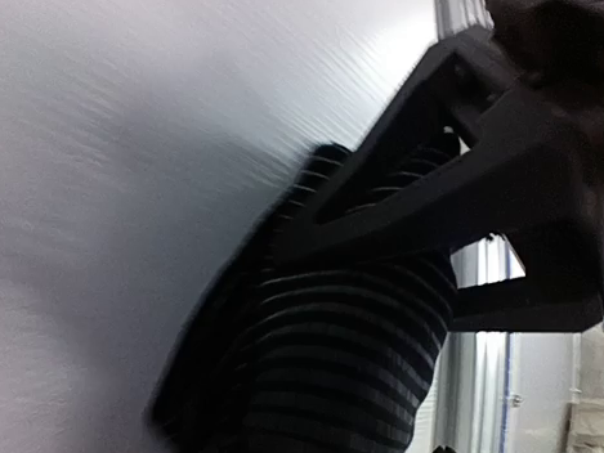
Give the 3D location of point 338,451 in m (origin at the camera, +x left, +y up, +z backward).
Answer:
(-0.007, -0.047, -0.084)

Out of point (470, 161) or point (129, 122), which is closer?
point (470, 161)

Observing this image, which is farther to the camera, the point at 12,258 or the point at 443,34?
the point at 443,34

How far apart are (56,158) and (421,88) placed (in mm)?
96

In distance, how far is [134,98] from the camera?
0.352ft

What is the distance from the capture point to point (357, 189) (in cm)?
11.9

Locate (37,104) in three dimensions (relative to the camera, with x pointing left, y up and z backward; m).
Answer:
(0.061, 0.029, -0.087)

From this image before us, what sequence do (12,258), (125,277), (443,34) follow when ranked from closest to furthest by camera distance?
1. (12,258)
2. (125,277)
3. (443,34)

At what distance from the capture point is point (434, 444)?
20.6 centimetres

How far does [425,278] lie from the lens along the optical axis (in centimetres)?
10.1

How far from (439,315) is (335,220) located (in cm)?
3.5

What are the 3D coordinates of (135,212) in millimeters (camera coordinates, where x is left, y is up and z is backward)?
(41, 4, -104)

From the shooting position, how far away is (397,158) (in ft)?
0.398

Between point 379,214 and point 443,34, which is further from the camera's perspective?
point 443,34

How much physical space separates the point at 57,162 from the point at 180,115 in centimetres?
4.0

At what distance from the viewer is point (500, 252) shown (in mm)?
285

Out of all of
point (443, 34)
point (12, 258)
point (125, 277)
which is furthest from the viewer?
point (443, 34)

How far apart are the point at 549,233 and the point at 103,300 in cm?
12.1

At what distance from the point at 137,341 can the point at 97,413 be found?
20mm

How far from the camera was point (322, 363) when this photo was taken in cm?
9.1

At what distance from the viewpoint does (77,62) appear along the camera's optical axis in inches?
3.75

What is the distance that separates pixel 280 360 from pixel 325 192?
47 mm

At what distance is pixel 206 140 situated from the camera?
125 millimetres
